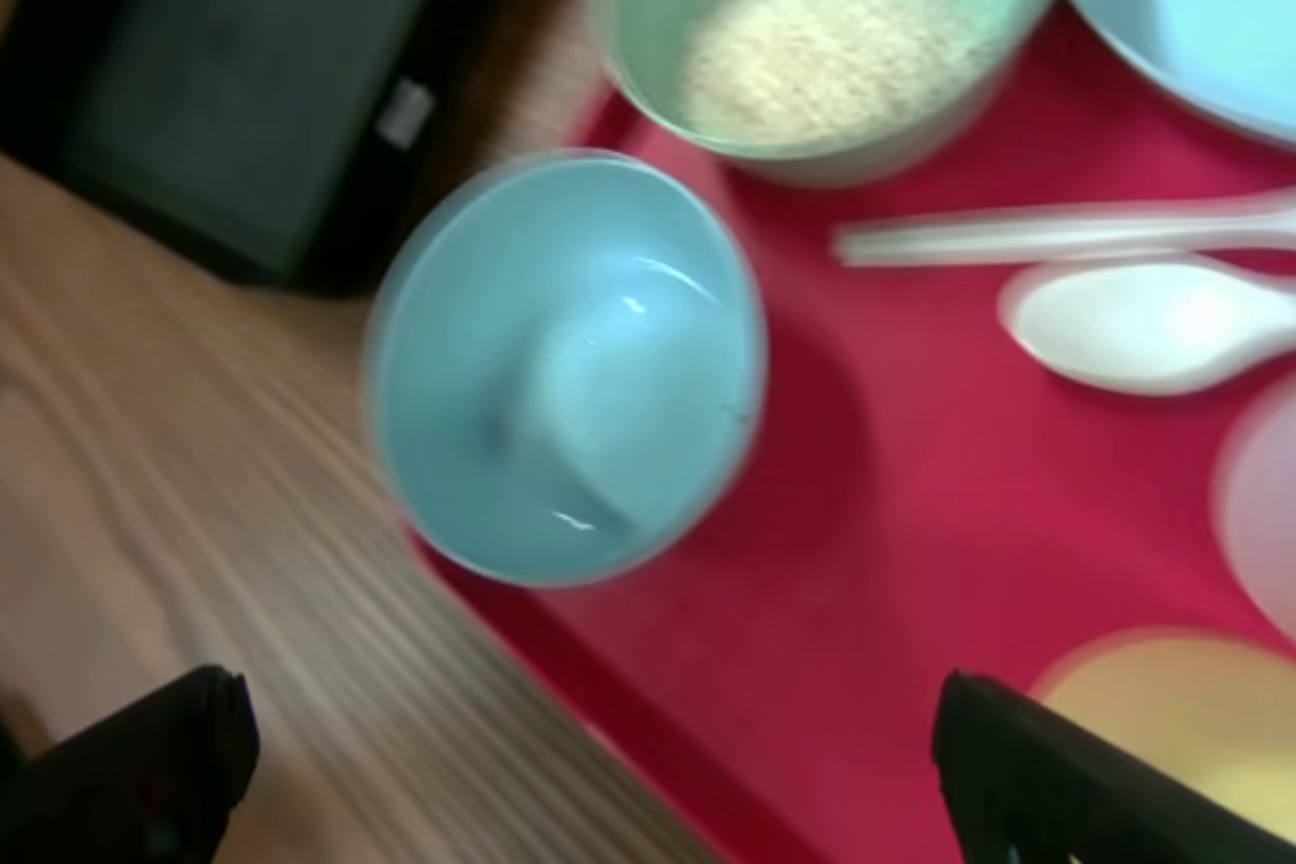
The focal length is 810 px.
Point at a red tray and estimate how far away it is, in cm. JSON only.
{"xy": [960, 525], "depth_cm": 21.3}
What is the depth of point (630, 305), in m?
0.26
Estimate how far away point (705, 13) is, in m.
0.26
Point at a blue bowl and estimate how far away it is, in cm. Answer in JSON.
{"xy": [565, 365], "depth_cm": 26.9}
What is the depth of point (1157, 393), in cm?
19.3
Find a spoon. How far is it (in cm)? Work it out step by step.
Pixel: (1154, 323)
Opposite edges: (1201, 258), (1201, 388)
Size in the image = 388 − 258 = 130 px
Physical size ≈ 3.2 cm
Depth = focal length × physical size / size in the image = 810 × 3.2 / 130 = 19.9 cm
